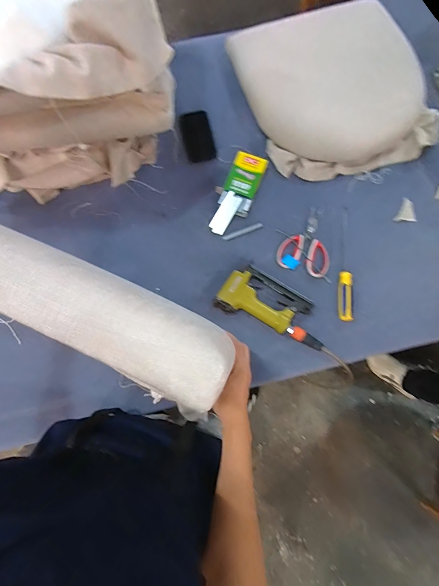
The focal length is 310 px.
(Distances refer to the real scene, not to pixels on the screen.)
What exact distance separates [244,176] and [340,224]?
0.27m

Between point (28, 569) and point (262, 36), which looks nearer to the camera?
point (28, 569)

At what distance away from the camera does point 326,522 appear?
1244 mm

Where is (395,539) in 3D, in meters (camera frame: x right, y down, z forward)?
(0.727, 1.016, 1.260)

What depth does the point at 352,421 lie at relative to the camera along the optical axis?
136.5cm

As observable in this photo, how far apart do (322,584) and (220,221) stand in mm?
1453

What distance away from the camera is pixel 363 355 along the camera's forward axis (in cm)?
69.4

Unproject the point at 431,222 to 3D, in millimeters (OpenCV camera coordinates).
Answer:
(534, -177, 787)

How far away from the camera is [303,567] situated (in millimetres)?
1216

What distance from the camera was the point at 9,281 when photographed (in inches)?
10.50

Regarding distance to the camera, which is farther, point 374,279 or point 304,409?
point 304,409

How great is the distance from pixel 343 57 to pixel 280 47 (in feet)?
0.55

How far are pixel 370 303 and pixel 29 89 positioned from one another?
726mm

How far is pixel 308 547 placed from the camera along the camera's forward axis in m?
1.24

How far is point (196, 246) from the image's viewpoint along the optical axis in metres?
0.77

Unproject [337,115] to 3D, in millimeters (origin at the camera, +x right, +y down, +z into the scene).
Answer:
(299, -448, 796)

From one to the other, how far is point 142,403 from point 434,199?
2.862 ft

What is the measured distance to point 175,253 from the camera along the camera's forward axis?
2.470ft

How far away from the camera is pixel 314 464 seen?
130.6 cm

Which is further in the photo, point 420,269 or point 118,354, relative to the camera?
point 420,269

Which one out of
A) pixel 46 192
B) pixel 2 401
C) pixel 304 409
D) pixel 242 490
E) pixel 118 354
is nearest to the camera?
pixel 118 354

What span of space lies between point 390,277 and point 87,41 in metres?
0.73

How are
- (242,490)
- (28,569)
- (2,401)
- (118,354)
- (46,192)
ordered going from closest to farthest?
1. (28,569)
2. (118,354)
3. (242,490)
4. (2,401)
5. (46,192)
